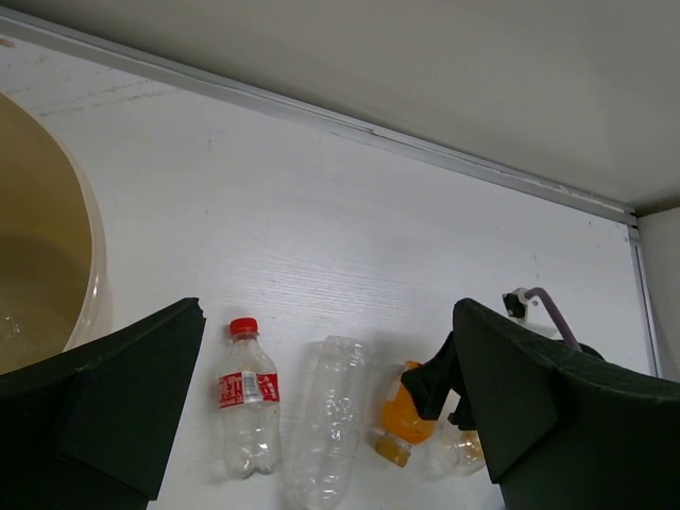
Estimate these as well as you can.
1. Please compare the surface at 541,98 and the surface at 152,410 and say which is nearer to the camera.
the surface at 152,410
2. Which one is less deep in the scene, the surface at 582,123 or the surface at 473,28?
the surface at 473,28
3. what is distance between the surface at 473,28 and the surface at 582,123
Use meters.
about 0.262 metres
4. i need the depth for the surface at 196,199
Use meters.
about 0.486 metres
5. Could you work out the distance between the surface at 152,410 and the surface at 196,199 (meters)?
about 0.410 metres
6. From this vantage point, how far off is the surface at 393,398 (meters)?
about 0.486 metres
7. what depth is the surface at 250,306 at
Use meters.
about 0.481 metres
